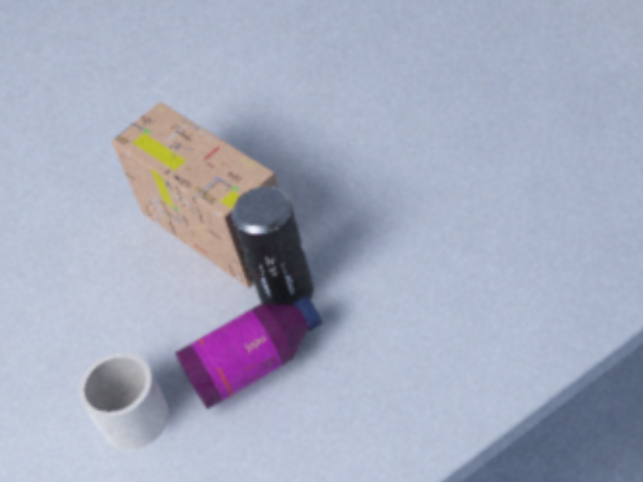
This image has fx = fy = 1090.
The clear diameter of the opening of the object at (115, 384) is 5 centimetres.
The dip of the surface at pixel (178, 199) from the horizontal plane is 89°.
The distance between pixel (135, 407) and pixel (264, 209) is 20 centimetres.
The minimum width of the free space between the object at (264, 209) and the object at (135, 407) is 13 centimetres.
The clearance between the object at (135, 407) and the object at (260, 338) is 3 centimetres.
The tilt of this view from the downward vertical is 39°.
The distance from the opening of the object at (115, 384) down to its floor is 6 centimetres.
